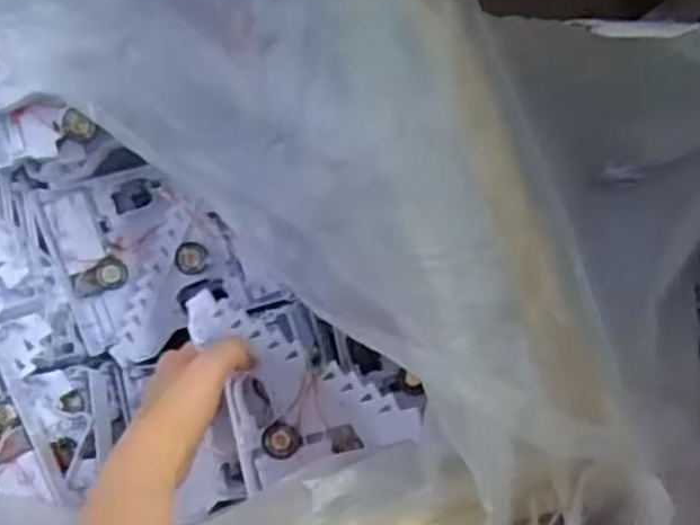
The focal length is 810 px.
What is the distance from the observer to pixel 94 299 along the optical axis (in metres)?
0.673

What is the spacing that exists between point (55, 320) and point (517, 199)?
15.57 inches

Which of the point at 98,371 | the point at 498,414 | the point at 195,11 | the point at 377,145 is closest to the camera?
the point at 498,414

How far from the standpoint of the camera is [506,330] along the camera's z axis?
0.406 meters

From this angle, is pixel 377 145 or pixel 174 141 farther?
pixel 174 141

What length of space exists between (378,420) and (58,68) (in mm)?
321

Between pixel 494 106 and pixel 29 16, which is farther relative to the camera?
pixel 29 16

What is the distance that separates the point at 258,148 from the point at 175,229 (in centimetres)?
18.2

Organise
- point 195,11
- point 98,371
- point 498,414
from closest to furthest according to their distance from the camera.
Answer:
point 498,414 → point 195,11 → point 98,371

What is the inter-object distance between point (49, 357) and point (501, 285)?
38.1 centimetres

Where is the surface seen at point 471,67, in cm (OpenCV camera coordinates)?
(6.5, -10.3, 43.4)

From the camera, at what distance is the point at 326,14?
0.472m

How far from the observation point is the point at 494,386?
1.343 feet

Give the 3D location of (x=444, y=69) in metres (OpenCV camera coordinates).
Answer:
(0.051, -0.102, 0.438)

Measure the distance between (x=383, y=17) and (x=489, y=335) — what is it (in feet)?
0.599

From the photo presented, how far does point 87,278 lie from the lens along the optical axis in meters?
0.668

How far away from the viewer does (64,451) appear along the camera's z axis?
1.936ft

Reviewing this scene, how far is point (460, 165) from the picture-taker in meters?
0.436

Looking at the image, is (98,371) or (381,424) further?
(98,371)

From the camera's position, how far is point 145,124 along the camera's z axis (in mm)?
546

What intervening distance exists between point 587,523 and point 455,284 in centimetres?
13.9

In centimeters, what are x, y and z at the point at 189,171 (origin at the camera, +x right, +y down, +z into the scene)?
(-10.2, -5.8, 53.6)

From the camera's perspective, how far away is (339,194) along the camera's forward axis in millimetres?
471
